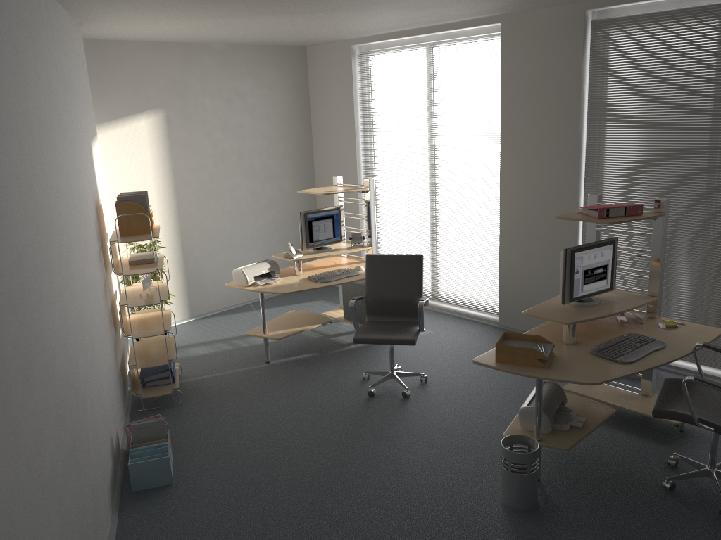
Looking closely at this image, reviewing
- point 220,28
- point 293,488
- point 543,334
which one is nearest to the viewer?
point 293,488

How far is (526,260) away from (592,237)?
57.6 inches

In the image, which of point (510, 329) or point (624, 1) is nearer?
point (624, 1)

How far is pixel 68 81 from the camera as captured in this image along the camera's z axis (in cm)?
403

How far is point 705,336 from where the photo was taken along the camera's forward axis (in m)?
3.98

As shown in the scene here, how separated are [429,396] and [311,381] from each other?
1044mm

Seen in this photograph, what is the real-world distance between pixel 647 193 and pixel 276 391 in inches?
136

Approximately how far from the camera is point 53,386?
2.57 meters

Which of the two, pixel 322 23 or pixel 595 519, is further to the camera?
pixel 322 23

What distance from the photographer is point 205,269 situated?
23.4 feet

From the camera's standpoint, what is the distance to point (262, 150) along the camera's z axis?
7418 mm

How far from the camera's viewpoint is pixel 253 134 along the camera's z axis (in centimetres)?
729

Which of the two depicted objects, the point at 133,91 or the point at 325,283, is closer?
the point at 325,283

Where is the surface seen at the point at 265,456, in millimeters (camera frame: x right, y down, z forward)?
(-643, 1260, 4210)

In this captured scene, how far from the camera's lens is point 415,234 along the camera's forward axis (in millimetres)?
7060

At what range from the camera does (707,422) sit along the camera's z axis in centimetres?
335

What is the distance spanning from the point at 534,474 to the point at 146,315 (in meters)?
3.40

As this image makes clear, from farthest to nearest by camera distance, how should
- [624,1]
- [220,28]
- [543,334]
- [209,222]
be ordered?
[209,222] → [220,28] → [624,1] → [543,334]

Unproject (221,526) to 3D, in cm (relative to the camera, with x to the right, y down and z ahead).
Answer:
(-78, 145, 352)

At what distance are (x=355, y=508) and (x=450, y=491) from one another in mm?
584

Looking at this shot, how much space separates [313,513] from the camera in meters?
3.59

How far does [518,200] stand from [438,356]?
1.66 metres

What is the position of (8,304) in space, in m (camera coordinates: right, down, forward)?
(-1.17, 0.12, 2.07)
